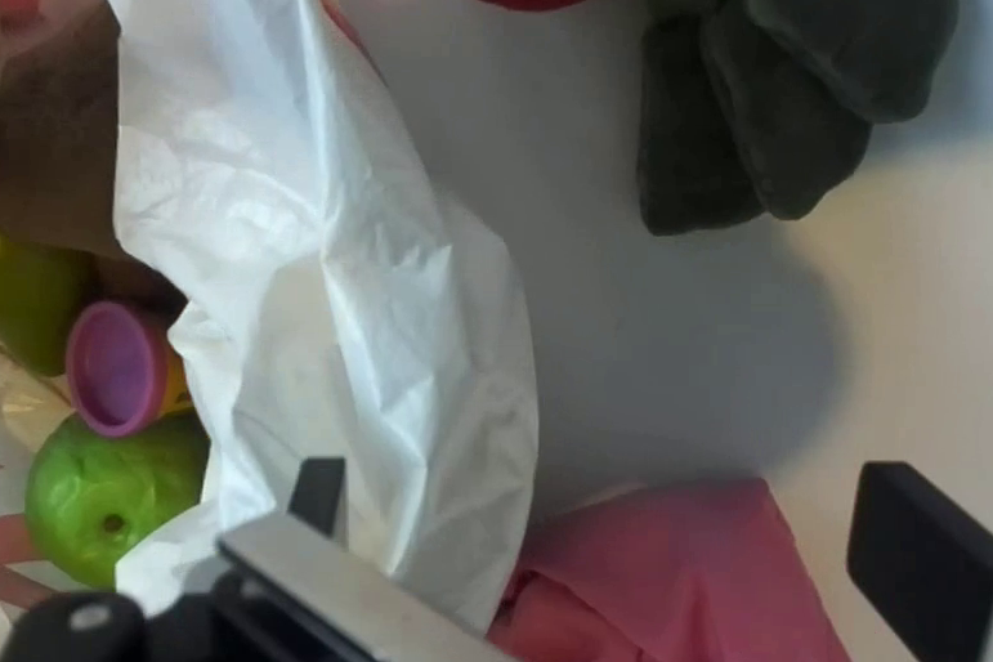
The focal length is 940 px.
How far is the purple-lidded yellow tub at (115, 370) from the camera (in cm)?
36.0
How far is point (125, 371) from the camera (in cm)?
35.0
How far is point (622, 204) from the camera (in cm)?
35.9
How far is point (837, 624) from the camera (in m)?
0.421
